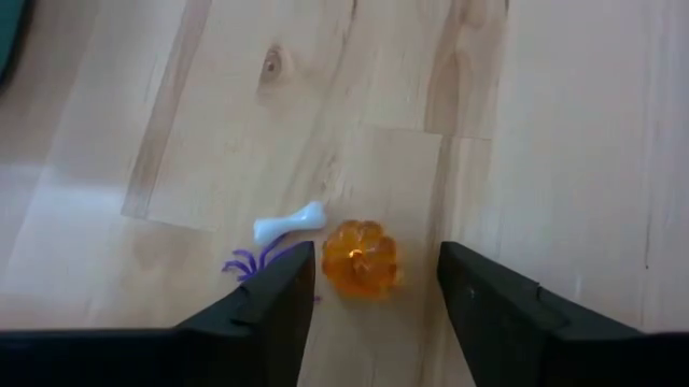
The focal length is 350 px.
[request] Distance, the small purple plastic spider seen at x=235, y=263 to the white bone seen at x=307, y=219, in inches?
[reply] Approx. 1.1 inches
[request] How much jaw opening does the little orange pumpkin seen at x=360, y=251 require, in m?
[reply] Approx. 0.022 meters
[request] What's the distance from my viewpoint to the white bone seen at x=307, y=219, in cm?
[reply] Approx. 11.4 centimeters
